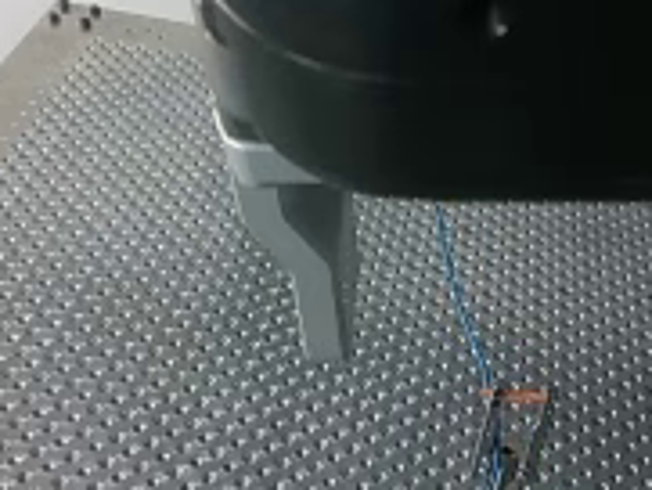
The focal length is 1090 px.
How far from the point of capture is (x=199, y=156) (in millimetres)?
939

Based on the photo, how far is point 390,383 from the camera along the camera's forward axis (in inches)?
28.93

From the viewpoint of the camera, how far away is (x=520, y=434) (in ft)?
2.309

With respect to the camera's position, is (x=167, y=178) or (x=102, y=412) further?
(x=167, y=178)

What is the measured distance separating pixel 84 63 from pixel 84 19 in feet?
0.298

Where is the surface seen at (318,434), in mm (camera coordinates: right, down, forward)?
(-5, 120, 694)

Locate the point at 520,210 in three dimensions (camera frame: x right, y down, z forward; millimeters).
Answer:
(164, -29, 917)

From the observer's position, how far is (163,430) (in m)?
0.687

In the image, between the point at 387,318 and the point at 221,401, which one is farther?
the point at 387,318

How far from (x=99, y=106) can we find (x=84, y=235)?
191mm

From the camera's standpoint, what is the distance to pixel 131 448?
675 mm

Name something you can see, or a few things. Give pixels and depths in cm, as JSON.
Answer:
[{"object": "orange clip", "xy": [516, 398], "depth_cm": 71.3}]

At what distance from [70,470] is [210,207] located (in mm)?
282

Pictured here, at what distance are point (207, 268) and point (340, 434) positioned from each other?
0.188 meters

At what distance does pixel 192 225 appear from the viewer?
86.3 cm

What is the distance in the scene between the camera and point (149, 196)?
34.94 inches

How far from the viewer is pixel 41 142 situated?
3.063 feet

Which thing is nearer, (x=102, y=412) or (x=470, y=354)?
(x=102, y=412)
